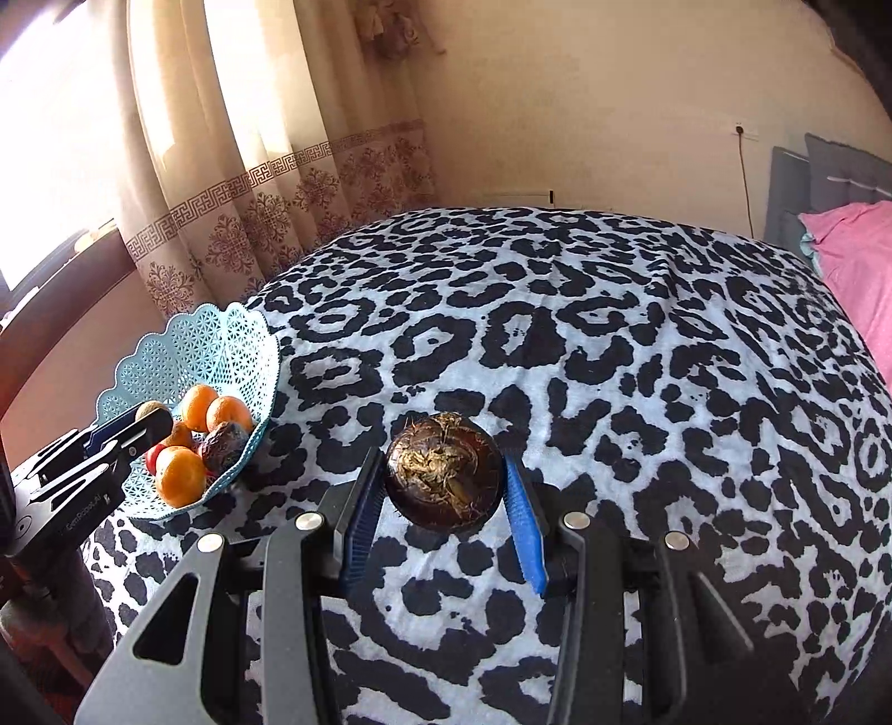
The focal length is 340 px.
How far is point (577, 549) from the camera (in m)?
0.069
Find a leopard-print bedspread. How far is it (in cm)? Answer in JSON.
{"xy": [679, 373], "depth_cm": 20.7}
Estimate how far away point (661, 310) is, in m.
0.246
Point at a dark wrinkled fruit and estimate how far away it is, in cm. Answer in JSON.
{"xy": [444, 479], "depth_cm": 10.3}
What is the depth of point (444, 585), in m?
0.149
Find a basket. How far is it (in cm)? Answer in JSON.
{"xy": [227, 351], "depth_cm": 29.0}
